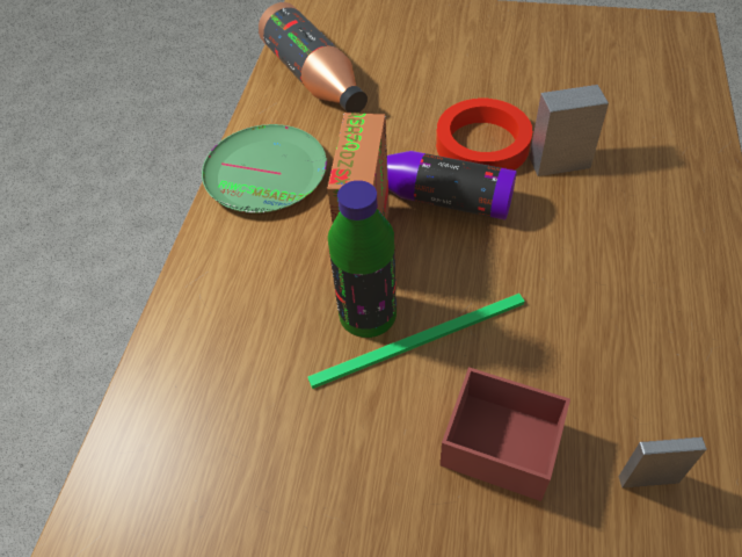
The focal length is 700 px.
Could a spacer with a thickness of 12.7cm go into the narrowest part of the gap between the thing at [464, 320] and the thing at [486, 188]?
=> no
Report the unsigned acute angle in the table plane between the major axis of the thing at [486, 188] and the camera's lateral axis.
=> ~18 deg
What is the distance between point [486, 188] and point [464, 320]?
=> ~13.9cm
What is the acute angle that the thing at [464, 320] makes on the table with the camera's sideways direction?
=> ~23 deg
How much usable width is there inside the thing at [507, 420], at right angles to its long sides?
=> ~6.5cm
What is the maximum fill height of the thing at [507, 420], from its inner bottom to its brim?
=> ~4.2cm
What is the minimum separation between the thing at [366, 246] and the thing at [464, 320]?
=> ~1.6cm
